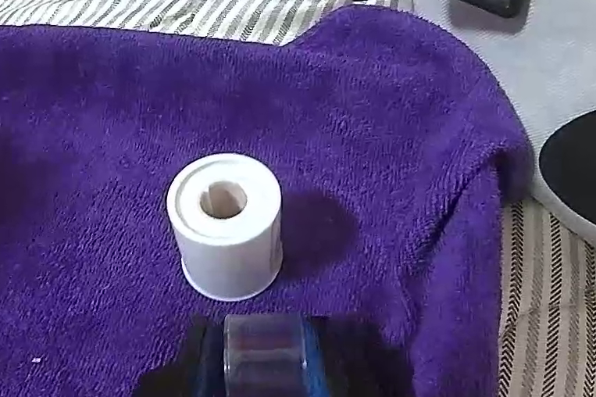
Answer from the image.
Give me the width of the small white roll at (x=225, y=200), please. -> 2.6 centimeters
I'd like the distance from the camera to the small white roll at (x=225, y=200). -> 12.6 centimeters
